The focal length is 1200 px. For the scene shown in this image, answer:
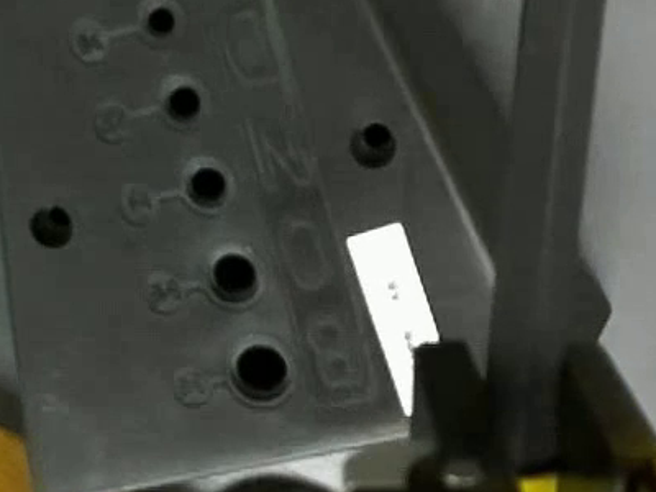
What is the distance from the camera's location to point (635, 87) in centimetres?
28.3

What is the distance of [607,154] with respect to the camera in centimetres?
29.0

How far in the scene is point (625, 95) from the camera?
284mm

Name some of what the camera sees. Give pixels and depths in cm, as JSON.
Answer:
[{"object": "dark shaft", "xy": [555, 94], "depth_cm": 15.4}]

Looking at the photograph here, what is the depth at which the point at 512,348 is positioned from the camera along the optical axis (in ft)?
0.521

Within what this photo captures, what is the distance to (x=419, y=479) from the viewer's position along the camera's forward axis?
0.420 feet

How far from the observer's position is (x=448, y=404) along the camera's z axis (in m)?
0.149

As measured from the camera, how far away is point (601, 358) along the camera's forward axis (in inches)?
6.41
